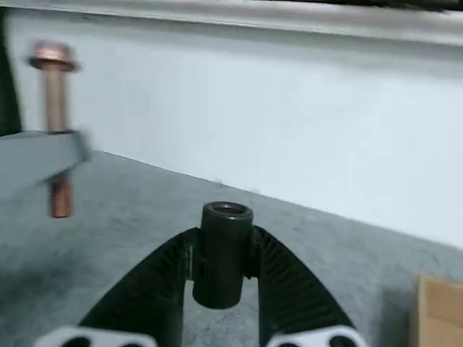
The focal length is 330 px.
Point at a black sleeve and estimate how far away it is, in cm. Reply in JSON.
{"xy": [225, 249], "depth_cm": 11.2}
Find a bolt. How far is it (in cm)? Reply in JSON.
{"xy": [54, 123], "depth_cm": 13.9}
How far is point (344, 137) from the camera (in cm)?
43.0
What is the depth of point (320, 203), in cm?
47.4
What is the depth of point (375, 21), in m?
0.348
